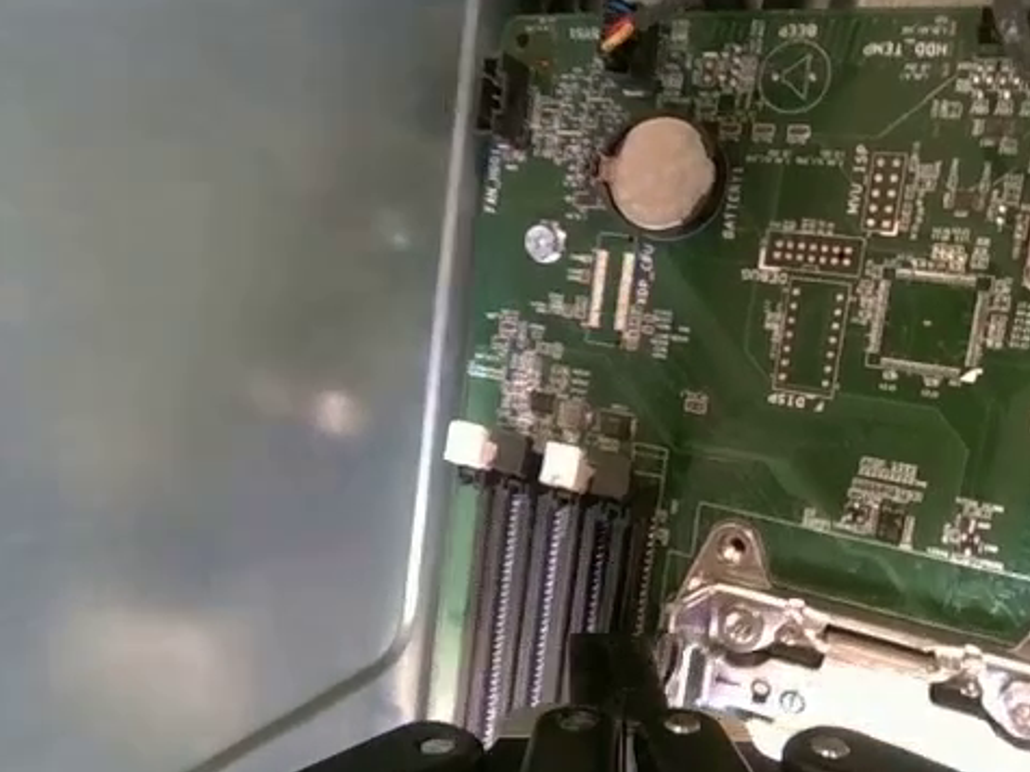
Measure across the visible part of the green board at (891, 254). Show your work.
Physical span ≈ 9.9 cm
Edge pixels: (778, 576), (977, 12)
Span in pixels = √((977 - 778)² + (576 - 12)²) = 598 px
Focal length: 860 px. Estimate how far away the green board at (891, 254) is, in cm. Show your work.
Depth = focal length · physical span / span in pixels = 860 · 9.9 / 598 = 14.2 cm
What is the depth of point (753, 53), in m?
0.149
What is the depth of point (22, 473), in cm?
10.2
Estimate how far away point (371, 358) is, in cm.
15.9
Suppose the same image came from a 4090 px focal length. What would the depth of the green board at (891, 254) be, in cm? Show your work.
Depth = focal length · physical span / span in pixels = 4090 · 9.9 / 598 = 67.7 cm
